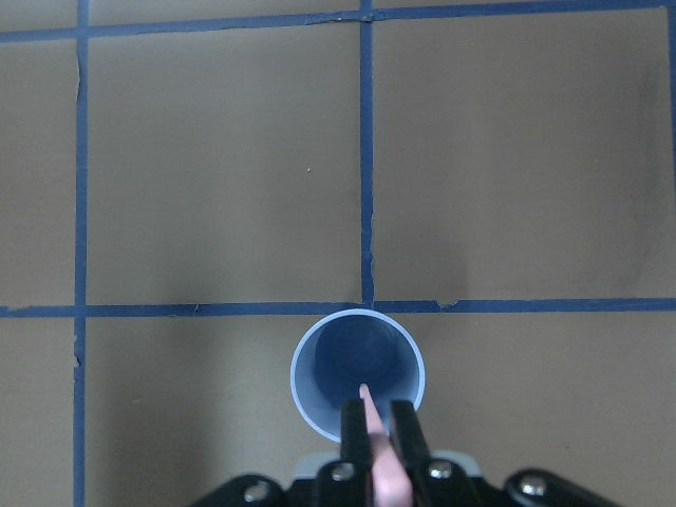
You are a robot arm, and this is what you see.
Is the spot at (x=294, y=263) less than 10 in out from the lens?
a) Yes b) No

b

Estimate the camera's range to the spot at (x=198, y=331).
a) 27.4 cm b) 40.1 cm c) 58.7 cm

b

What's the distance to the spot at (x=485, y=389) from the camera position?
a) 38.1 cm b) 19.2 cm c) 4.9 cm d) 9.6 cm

a

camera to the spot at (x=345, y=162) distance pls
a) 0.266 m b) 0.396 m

b

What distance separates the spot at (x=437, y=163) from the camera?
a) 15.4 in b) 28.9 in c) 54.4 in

a

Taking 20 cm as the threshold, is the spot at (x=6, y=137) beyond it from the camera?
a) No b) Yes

b

